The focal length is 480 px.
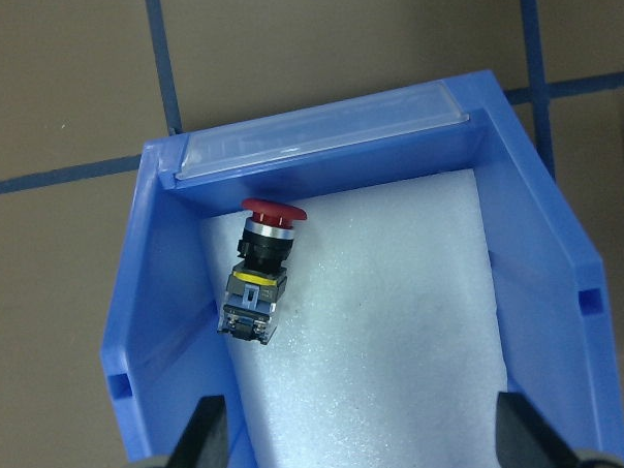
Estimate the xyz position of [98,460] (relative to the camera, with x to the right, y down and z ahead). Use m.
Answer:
(-0.159, 0.169, 0.363)

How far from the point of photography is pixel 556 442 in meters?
0.11

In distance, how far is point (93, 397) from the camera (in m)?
0.35

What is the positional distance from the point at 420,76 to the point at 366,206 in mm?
88

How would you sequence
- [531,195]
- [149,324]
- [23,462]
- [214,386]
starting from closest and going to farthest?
[531,195]
[149,324]
[214,386]
[23,462]

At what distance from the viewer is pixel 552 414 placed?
0.24 metres

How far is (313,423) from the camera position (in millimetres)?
308

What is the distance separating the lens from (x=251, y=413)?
31.1 cm

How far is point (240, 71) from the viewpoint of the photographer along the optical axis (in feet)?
1.00

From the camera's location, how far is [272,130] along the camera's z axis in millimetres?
259

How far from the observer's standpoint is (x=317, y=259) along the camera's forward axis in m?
0.29

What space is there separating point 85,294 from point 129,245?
131 mm

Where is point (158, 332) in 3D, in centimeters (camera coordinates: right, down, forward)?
(-7.3, 4.7, 23.3)

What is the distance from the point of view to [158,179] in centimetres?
25.8

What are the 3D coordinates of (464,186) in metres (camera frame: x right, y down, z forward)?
(0.089, -0.028, 0.281)

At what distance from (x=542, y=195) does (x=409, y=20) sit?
0.15m

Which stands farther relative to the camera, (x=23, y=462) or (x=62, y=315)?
(x=23, y=462)

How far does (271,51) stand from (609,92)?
209 mm

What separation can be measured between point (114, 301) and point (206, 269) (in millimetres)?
82

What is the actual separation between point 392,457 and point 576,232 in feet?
0.64

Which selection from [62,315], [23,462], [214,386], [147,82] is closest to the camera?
[214,386]

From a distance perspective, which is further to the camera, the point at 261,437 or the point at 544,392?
the point at 261,437

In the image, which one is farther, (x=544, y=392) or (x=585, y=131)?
(x=585, y=131)
